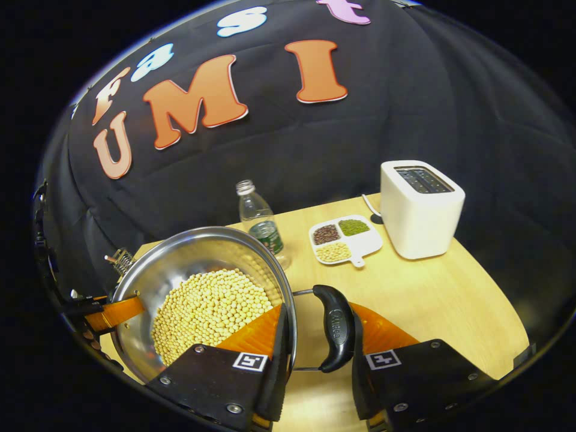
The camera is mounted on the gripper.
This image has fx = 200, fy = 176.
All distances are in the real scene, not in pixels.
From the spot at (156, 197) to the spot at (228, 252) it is 57.5 centimeters.
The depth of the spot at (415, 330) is 18.8 centimeters.
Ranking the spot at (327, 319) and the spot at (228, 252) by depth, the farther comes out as the spot at (228, 252).
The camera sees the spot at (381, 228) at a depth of 41.5 centimeters.
